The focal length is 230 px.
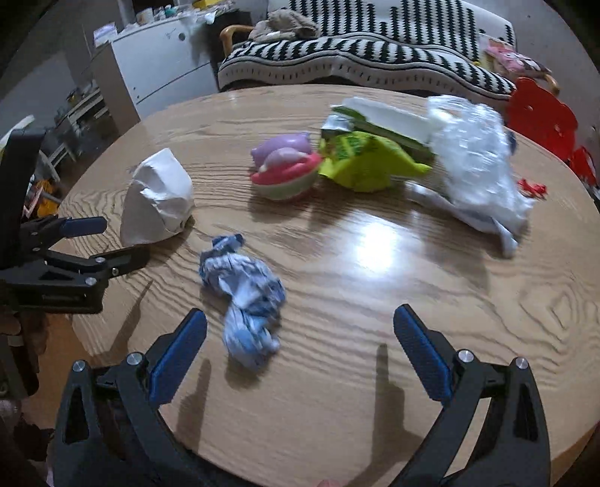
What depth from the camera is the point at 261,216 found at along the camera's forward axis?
0.182 meters

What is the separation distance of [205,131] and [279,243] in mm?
253

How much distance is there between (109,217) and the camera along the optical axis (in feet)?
0.715

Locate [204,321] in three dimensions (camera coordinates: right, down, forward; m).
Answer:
(-0.048, 0.038, 0.105)

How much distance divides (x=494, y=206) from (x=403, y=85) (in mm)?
859

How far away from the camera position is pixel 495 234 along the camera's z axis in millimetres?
147

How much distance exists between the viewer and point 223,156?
0.244m

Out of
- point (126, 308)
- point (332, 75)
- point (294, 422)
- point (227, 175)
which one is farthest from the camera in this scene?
point (332, 75)

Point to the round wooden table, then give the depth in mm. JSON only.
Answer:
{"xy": [450, 300], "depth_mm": 125}

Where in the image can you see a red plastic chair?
[540,120]

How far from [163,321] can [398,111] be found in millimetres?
279

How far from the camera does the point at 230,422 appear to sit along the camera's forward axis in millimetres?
99

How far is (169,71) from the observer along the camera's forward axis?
94.2cm

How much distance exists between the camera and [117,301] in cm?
15.0

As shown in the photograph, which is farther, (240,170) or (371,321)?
(240,170)

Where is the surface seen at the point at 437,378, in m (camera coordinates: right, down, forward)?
(0.048, 0.046, 0.060)

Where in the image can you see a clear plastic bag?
[476,169]

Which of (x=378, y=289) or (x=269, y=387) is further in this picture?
(x=378, y=289)

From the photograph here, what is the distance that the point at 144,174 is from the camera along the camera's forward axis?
14.1cm

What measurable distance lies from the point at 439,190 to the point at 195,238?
219 millimetres

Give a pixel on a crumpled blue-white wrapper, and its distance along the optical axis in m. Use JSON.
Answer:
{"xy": [244, 289], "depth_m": 0.111}

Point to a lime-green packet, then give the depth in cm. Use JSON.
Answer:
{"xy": [364, 161], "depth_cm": 15.8}
